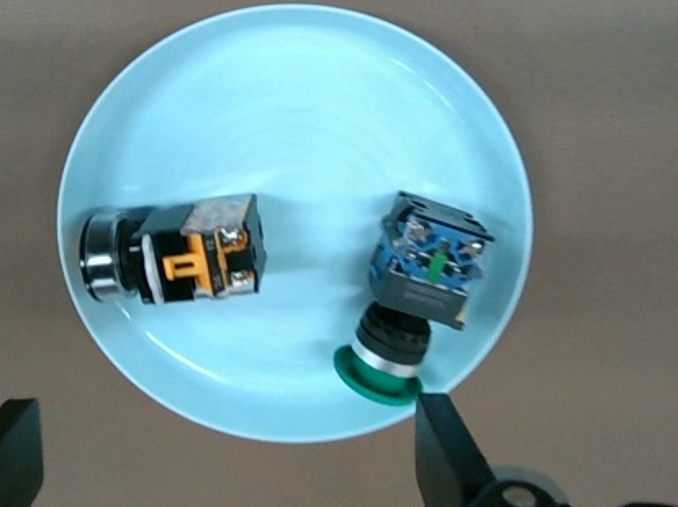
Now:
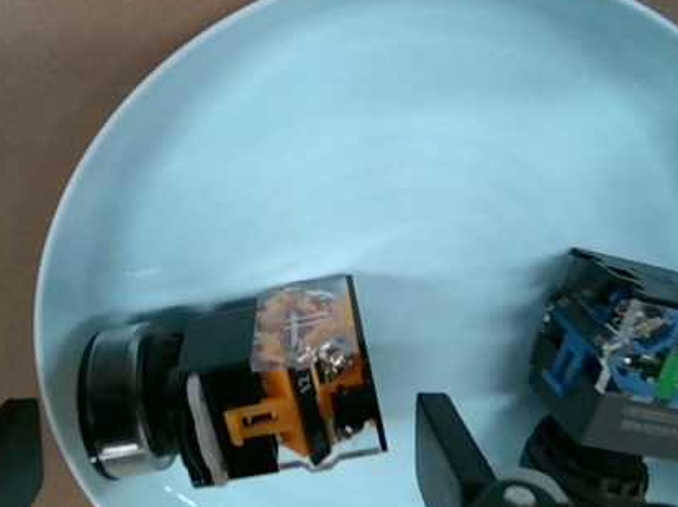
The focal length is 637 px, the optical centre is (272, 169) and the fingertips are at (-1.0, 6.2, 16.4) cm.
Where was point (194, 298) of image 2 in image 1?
[157, 201]
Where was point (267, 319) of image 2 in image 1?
[198, 212]
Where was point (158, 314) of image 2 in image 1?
[133, 209]
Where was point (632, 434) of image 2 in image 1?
[412, 301]
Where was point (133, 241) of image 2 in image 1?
[122, 161]
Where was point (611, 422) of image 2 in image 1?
[398, 292]
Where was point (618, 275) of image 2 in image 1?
[414, 205]
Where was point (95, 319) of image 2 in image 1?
[94, 208]
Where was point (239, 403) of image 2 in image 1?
[172, 253]
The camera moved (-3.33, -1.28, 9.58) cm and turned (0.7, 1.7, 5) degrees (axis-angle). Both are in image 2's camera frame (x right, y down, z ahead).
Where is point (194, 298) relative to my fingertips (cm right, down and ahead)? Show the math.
Match in image 1: (157, 201)
Lens distortion: small
With the camera's turn undone = (157, 201) rotated by (-0.7, -1.7, -5) degrees = (141, 220)
Shift in y = 220 - 298 = -78 px
Pixels from centre = 220 - 169 = 51 px
Depth = (focal length * move down - pixels from centre * move ahead) / shift = (637 * (-1.28) - 51 * 9.58) / (-78) = (-815.36 - 488.58) / (-78) = -1303.94 / (-78) = 16.7 cm
Right of the camera = (x - centre x) * depth / focal length = (194 - 272) * 16.7 / 637 = -2.0 cm
Down from the camera = (y - centre y) * depth / focal length = (298 - 169) * 16.7 / 637 = 3.4 cm
Offset = (right, down, depth) - fingertips = (-2.0, 3.4, 16.7) - (-1.0, 6.2, 16.4) = (-1.0, -2.8, 0.3) cm
Between the fingers? no
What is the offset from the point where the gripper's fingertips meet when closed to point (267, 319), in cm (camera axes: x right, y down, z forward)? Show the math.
Match in image 1: (198, 212)
Lens distortion: small
With the camera's turn undone = (198, 212) rotated by (-0.7, -1.7, -5) degrees = (183, 227)
Shift in y = 227 - 319 = -92 px
Pixels from centre = 227 - 169 = 58 px
Depth = (focal length * move down - pixels from centre * move ahead) / shift = (637 * (-1.28) - 58 * 9.58) / (-92) = (-815.36 - 555.64) / (-92) = -1371 / (-92) = 14.9 cm
Right of the camera = (x - centre x) * depth / focal length = (267 - 272) * 14.9 / 637 = -0.1 cm
Down from the camera = (y - centre y) * depth / focal length = (319 - 169) * 14.9 / 637 = 3.5 cm
Offset = (right, down, depth) - fingertips = (-0.1, 3.5, 14.9) - (-1.0, 6.2, 16.4) = (0.9, -2.7, -1.5) cm
Between the fingers? no
